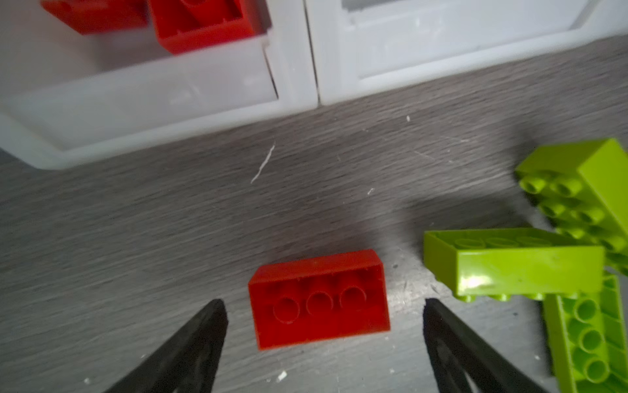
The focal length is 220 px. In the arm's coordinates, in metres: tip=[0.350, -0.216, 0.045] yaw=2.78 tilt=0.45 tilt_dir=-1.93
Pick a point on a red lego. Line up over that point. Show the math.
Red lego: at (319, 299)
Going straight down, the gripper lands at: (320, 300)
Gap right in the image ≈ -0.001 m
Gap up in the image ≈ -0.001 m
Image right, in the arm's axes = (cos(yaw), sin(yaw)) = (cos(2.78), sin(2.78)) = (-0.935, 0.354)
Image up, in the arm's axes = (-sin(yaw), cos(yaw)) = (-0.354, -0.935)
Move = gap right × image right + gap up × image up = -0.001 × (-0.935, 0.354) + (-0.001) × (-0.354, -0.935) = (0.001, 0.001) m
Goal = tip + move = (0.350, -0.216) + (0.001, 0.001) = (0.351, -0.215) m
Length of the move = √(0.001² + 0.001²) = 0.001 m
Lined up before moving (within 0.02 m)? 0.001 < 0.02, so yes
